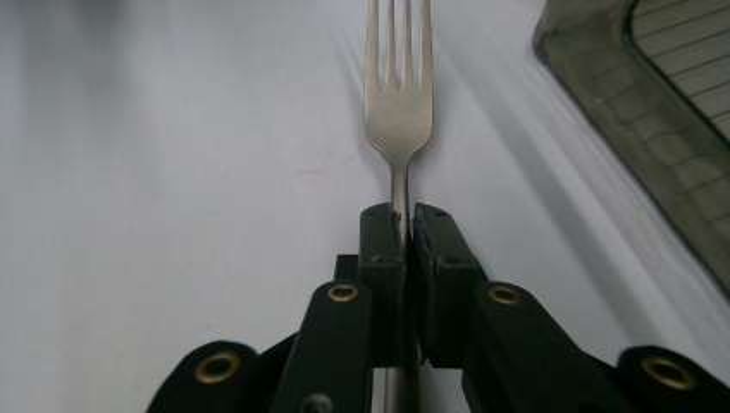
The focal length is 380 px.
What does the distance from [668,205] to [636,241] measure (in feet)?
0.04

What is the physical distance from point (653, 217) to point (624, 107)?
0.04m

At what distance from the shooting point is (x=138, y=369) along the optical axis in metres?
0.11

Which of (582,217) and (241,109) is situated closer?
(582,217)

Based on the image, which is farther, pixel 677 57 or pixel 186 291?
pixel 677 57

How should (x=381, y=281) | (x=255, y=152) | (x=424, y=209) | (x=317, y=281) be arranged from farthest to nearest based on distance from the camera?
(x=255, y=152)
(x=317, y=281)
(x=424, y=209)
(x=381, y=281)

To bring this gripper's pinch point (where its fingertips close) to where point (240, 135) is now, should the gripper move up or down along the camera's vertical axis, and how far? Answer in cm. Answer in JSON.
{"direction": "up", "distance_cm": 3.3}

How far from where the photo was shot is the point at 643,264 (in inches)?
4.36

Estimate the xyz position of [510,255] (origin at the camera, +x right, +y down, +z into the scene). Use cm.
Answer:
(4.5, 1.5, 11.4)

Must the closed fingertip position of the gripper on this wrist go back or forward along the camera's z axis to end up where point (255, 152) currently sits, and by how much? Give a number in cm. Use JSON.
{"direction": "forward", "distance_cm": 2.3}

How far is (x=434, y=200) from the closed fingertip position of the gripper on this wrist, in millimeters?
18

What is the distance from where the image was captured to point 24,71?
16.0 centimetres

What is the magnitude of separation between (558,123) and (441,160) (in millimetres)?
45

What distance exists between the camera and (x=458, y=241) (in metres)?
0.08

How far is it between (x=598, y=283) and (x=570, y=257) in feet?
0.03

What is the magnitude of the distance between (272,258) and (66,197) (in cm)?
8.2

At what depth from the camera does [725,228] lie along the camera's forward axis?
0.316 feet

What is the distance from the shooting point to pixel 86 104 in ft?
0.49

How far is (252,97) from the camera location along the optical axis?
146mm

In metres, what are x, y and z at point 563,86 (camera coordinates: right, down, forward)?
(0.074, -0.045, 0.138)

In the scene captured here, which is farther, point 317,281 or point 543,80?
point 543,80

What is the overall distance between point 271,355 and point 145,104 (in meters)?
0.13

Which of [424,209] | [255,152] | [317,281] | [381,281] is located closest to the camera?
[381,281]

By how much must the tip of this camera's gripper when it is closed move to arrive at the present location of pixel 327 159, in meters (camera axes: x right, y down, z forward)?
(-0.022, -0.023, 0.020)

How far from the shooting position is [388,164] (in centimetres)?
12.0

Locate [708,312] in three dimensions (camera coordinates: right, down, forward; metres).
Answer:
(0.096, 0.030, 0.104)

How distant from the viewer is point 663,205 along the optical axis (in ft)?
0.37
